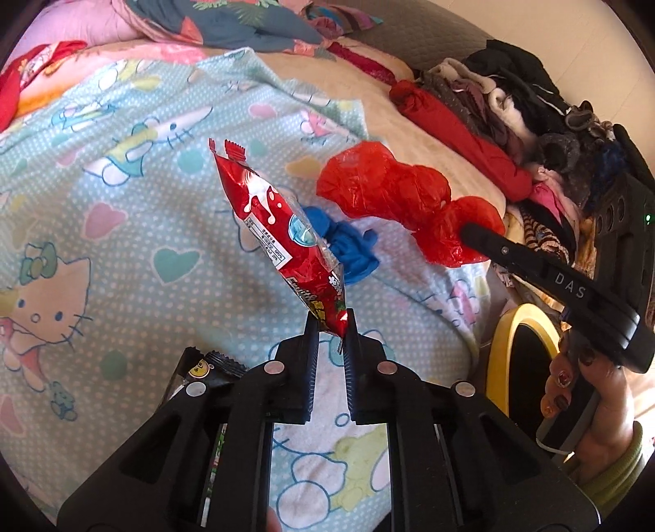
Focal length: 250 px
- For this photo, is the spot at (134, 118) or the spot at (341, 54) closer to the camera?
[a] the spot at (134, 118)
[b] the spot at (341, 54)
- a
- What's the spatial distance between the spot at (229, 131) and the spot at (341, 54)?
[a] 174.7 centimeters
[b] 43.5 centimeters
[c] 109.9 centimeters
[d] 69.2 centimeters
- c
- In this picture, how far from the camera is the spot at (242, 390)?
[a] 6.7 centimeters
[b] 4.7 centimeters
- a
